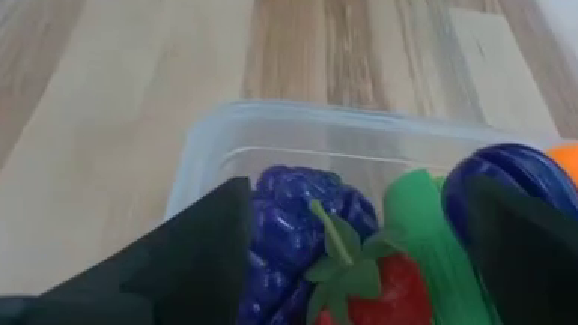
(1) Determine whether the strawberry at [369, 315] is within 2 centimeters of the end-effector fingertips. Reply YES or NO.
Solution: NO
